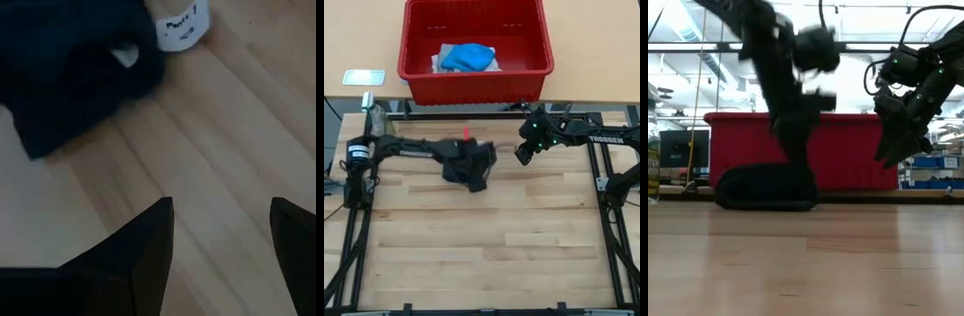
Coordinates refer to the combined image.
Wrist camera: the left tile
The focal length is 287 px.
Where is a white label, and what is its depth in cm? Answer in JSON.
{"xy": [182, 25], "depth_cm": 22.5}
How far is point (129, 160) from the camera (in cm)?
21.5
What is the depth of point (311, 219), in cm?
8.6
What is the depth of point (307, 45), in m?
0.195
